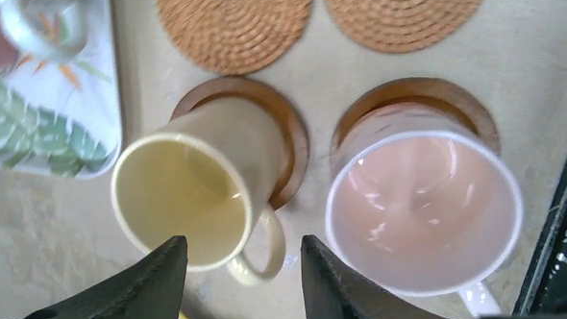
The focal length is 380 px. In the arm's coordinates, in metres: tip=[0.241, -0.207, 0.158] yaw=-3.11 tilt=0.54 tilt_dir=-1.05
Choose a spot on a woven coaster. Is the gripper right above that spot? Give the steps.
Woven coaster: at (234, 4)
Going straight down, the gripper lands at: (301, 152)
Offset right in the image ≈ -0.048 m
Offset up in the image ≈ 0.098 m
Image right, in the arm's axes = (cos(yaw), sin(yaw)) = (cos(-3.11), sin(-3.11)) = (-1.000, -0.032)
Image up, in the arm's axes = (-sin(yaw), cos(yaw)) = (0.032, -1.000)
Move = offset right × image right + offset up × image up = -0.048 × (-1.000, -0.032) + 0.098 × (0.032, -1.000) = (0.051, -0.096) m
New position = tip + move = (0.241, -0.207) + (0.051, -0.096) = (0.292, -0.303) m
Length of the move = √(0.051² + (-0.096)²) = 0.109 m
Lined up (within 0.02 m)? 0.109 ≥ 0.02, so no
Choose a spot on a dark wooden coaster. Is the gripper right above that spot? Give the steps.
Dark wooden coaster: at (256, 91)
Going straight down, the gripper lands at: (301, 152)
Offset right in the image ≈ -0.033 m
Offset up in the image ≈ 0.042 m
Image right, in the arm's axes = (cos(yaw), sin(yaw)) = (cos(-3.11), sin(-3.11)) = (-1.000, -0.032)
Image up, in the arm's axes = (-sin(yaw), cos(yaw)) = (0.032, -1.000)
Move = offset right × image right + offset up × image up = -0.033 × (-1.000, -0.032) + 0.042 × (0.032, -1.000) = (0.034, -0.041) m
New position = tip + move = (0.241, -0.207) + (0.034, -0.041) = (0.275, -0.248) m
Length of the move = √(0.034² + (-0.041)²) = 0.053 m
Lined up (within 0.02 m)? 0.053 ≥ 0.02, so no
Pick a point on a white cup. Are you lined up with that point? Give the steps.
White cup: at (425, 207)
Going straight down, the gripper lands at: (301, 152)
Offset right in the image ≈ 0.087 m
Offset up in the image ≈ -0.029 m
Image right, in the arm's axes = (cos(yaw), sin(yaw)) = (cos(-3.11), sin(-3.11)) = (-1.000, -0.032)
Image up, in the arm's axes = (-sin(yaw), cos(yaw)) = (0.032, -1.000)
Move = offset right × image right + offset up × image up = 0.087 × (-1.000, -0.032) + (-0.029) × (0.032, -1.000) = (-0.088, 0.026) m
New position = tip + move = (0.241, -0.207) + (-0.088, 0.026) = (0.153, -0.181) m
Length of the move = √((-0.088)² + 0.026²) = 0.092 m
Lined up (within 0.02 m)? 0.092 ≥ 0.02, so no
